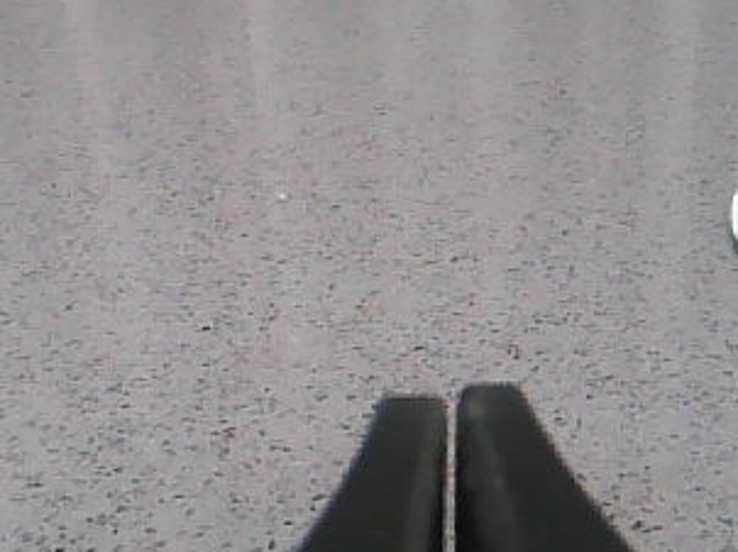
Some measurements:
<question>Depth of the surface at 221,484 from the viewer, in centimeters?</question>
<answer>Around 31.5 centimeters.</answer>
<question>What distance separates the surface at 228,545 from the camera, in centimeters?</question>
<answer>About 29.4 centimeters.</answer>
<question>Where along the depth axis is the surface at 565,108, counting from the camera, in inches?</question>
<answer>Estimated at 21.6 inches.</answer>
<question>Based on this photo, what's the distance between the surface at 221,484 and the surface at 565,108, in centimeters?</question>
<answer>I'd say 29.7 centimeters.</answer>
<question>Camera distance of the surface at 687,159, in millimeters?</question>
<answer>Close to 489 millimeters.</answer>
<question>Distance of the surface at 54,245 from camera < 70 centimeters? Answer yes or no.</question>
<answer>yes</answer>
